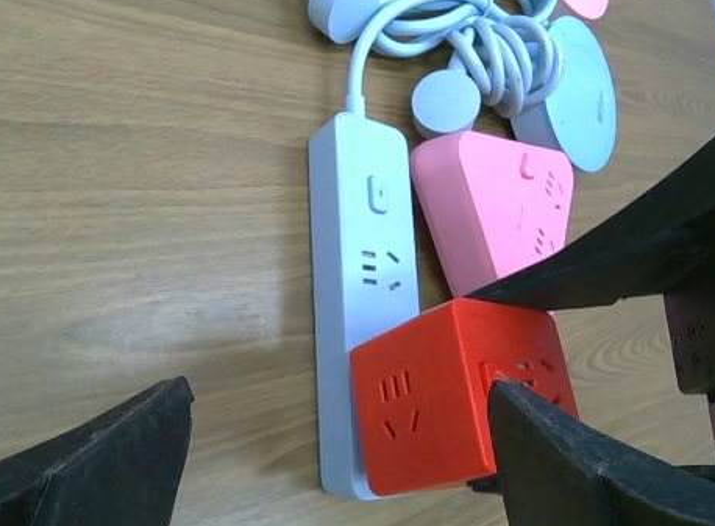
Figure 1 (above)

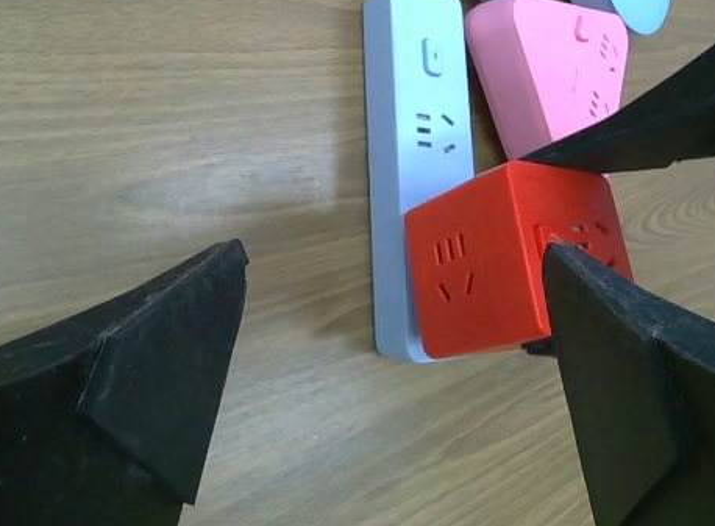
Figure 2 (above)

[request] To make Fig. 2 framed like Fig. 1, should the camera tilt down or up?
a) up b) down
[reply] a)
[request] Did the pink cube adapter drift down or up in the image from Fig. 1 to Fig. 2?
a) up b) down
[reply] a)
